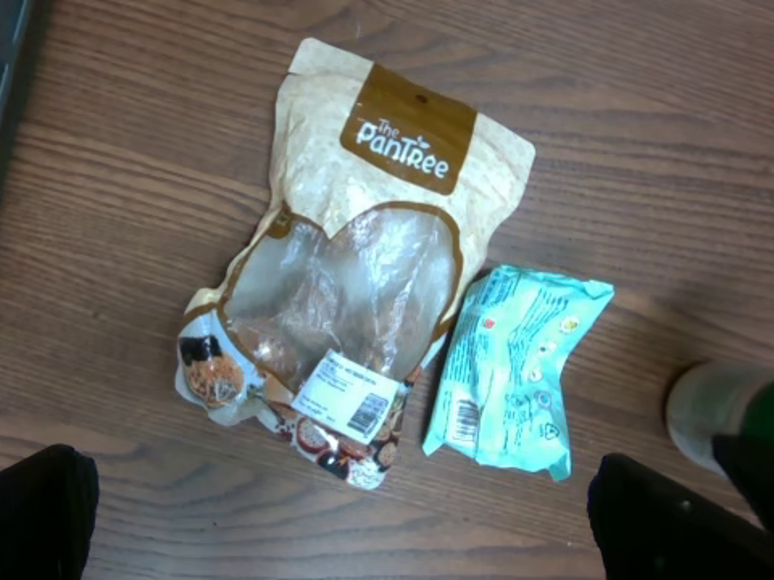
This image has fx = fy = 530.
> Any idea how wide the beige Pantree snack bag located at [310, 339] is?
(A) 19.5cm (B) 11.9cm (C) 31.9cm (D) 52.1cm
B
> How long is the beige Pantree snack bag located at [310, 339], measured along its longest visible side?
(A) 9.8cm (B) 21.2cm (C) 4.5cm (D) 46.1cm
B
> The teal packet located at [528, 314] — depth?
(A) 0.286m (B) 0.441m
A
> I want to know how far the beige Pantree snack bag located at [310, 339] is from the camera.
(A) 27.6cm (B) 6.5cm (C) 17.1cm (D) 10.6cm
A
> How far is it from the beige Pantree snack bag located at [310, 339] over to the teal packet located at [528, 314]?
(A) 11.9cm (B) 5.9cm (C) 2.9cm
A
